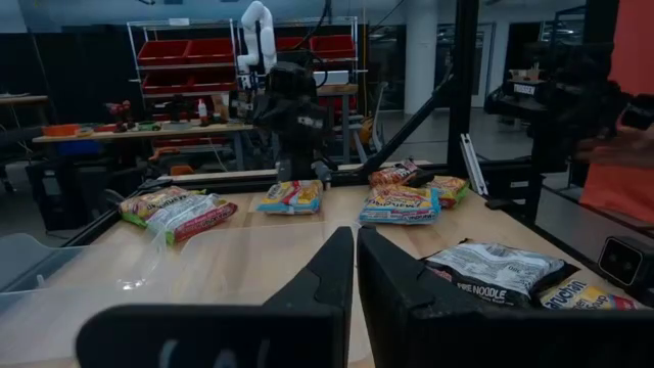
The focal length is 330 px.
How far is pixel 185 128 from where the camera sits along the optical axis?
3045 millimetres

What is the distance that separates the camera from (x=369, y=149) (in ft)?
11.627

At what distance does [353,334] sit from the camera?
344mm

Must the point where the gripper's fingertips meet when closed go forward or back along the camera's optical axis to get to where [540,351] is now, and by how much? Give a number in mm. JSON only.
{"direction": "back", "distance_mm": 74}

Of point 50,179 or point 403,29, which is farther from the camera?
point 403,29

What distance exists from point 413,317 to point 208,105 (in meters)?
3.775

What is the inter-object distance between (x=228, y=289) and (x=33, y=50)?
15.309ft

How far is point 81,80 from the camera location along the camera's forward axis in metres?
3.641

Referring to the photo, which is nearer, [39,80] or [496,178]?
[496,178]

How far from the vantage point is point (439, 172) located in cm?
83.5

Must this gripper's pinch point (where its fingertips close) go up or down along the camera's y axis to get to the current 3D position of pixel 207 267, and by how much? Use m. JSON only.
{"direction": "down", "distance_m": 0.095}

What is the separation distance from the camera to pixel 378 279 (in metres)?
0.080

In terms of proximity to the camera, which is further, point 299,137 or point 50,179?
point 50,179

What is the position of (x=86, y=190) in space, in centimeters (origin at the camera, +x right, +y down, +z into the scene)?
(-205.4, 2.3, 276.5)

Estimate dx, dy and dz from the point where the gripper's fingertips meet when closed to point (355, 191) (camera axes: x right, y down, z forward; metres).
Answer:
(0.048, -0.011, 0.654)

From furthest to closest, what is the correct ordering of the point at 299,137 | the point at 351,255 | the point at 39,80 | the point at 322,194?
the point at 39,80 > the point at 322,194 > the point at 299,137 > the point at 351,255

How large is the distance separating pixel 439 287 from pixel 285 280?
396mm

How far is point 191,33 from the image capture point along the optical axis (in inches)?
164.31

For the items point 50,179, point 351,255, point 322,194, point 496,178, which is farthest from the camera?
point 50,179

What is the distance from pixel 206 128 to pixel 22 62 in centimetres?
235.3

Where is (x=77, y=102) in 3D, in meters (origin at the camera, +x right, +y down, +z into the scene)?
(-2.811, -0.948, 3.642)

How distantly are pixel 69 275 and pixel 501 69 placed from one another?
5.279 m

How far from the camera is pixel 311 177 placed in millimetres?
768

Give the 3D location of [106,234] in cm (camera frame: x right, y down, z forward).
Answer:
(-39.9, 8.3, 58.7)

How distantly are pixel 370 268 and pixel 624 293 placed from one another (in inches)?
18.22

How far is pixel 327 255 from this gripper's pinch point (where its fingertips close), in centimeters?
3.0

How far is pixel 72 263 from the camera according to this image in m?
0.490
